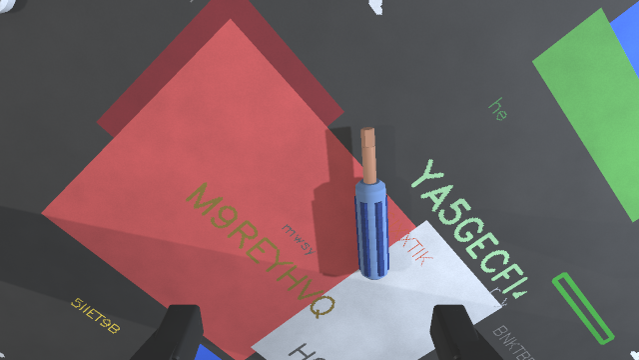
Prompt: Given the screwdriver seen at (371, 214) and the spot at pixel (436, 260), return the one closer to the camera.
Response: The screwdriver seen at (371, 214) is the nearer one.

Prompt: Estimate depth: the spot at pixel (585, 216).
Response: Depth: 9.8 inches.

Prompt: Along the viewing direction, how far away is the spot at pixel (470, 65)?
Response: I'd estimate 8.3 inches.

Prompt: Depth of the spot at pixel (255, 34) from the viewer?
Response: That's 7.9 inches.

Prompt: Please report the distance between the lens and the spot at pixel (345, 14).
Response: I'd estimate 7.8 inches.

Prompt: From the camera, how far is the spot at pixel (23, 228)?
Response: I'd estimate 9.6 inches.

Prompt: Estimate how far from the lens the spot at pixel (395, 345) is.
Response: Looks like 11.3 inches.

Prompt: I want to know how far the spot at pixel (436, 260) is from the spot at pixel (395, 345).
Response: approx 3.1 inches

